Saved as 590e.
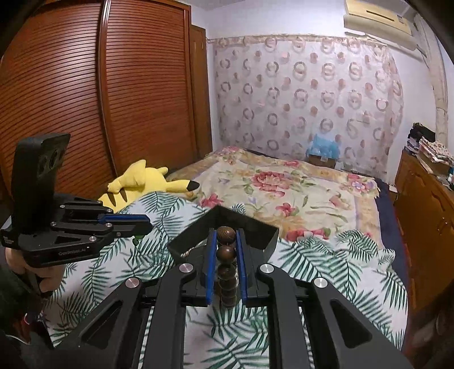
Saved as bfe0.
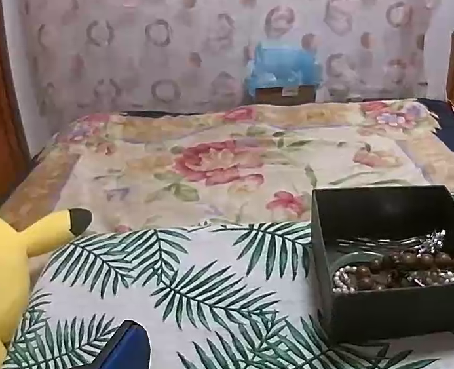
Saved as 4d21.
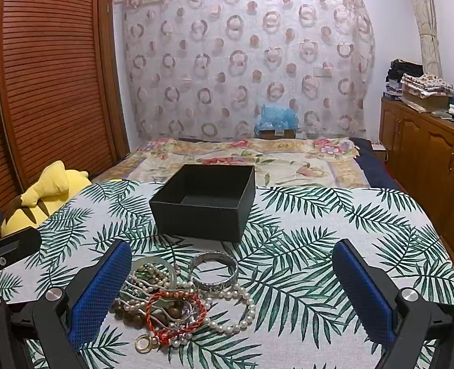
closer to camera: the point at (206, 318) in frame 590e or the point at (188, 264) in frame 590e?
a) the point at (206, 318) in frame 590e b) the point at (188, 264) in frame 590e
b
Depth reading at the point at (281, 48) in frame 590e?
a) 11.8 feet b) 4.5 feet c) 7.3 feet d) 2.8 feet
b
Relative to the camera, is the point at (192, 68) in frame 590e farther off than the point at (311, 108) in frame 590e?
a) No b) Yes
a
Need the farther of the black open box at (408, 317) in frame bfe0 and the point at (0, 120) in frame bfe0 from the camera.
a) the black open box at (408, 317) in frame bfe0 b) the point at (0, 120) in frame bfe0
b
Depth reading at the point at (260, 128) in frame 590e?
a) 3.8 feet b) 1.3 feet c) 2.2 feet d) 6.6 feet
d
